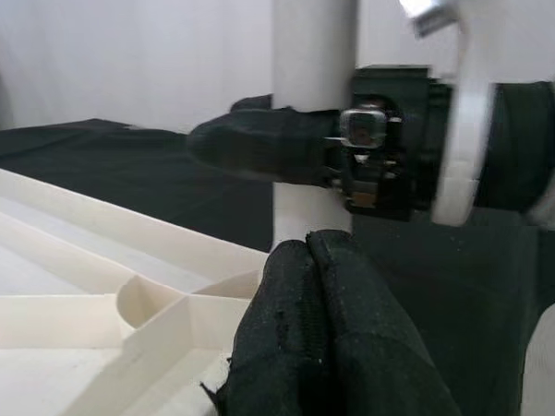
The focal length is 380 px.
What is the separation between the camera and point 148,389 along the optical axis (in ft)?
0.55

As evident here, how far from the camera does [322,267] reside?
0.08 meters

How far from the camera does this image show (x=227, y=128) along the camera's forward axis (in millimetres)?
148

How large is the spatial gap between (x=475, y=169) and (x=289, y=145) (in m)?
0.06

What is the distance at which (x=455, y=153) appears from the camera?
121mm

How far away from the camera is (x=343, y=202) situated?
0.546 feet

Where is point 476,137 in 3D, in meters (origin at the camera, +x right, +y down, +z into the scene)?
(0.063, -0.022, 0.118)

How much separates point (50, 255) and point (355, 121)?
22.1 cm

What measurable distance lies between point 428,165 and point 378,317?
0.271ft

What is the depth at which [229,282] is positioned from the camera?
7.67 inches

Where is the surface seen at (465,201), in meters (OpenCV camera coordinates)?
(0.064, -0.002, 0.127)

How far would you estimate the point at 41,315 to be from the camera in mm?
190

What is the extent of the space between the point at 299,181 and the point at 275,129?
23 mm

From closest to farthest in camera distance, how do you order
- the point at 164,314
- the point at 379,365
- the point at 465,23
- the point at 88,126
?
the point at 379,365 < the point at 465,23 < the point at 164,314 < the point at 88,126

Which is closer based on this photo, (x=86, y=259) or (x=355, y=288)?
(x=355, y=288)

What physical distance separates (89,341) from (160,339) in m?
0.04

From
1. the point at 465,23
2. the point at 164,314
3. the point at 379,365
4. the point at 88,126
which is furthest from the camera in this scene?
the point at 88,126

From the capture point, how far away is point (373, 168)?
13.5cm

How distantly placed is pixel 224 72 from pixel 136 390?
64.8 centimetres

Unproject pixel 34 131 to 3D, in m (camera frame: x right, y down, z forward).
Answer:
(-0.567, -0.179, 0.887)

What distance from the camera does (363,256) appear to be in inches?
3.14

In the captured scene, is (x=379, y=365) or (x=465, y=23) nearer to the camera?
(x=379, y=365)

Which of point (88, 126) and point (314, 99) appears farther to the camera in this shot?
point (88, 126)
